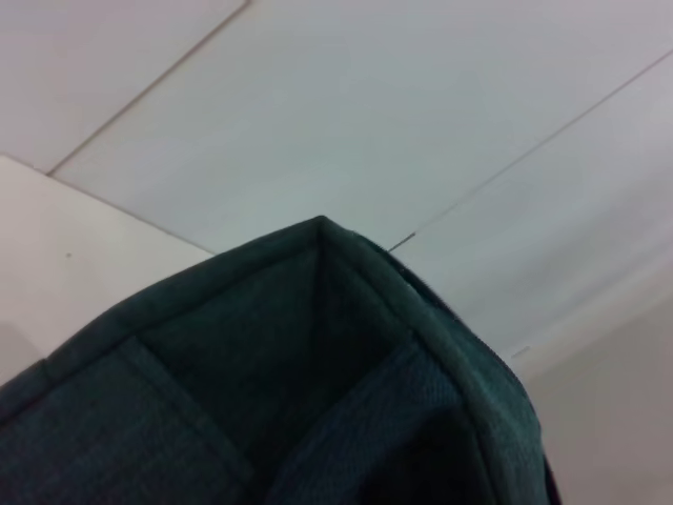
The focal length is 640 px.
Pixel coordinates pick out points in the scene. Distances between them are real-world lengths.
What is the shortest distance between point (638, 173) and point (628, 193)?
48mm

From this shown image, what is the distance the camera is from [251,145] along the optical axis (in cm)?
49.0

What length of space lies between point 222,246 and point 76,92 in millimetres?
222

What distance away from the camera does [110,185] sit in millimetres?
464

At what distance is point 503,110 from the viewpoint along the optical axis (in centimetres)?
58.8

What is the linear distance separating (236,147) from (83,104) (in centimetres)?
11.9

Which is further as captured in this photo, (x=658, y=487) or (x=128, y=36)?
(x=658, y=487)

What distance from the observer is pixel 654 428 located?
1457 millimetres

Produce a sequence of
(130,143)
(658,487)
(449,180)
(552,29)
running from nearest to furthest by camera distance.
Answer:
(130,143) → (552,29) → (449,180) → (658,487)

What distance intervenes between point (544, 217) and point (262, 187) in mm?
428

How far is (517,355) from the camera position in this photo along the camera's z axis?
51.52 inches

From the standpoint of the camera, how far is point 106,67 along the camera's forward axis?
0.384 m

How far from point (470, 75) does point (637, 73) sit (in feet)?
0.691

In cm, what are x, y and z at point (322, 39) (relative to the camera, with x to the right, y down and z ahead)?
(-0.5, -14.6, 43.5)

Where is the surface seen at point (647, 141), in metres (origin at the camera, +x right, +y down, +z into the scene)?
(0.372, -0.133, 0.758)

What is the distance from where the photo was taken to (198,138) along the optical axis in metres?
0.461

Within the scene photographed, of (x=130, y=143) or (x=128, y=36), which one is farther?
(x=130, y=143)

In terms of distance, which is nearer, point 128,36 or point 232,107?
point 128,36

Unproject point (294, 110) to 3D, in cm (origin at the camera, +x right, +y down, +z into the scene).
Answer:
(-2.6, -10.8, 47.8)

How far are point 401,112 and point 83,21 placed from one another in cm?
26.1

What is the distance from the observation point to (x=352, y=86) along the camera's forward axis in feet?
1.586

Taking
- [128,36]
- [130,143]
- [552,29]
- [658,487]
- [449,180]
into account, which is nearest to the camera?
[128,36]

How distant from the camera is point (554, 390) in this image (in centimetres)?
152.8
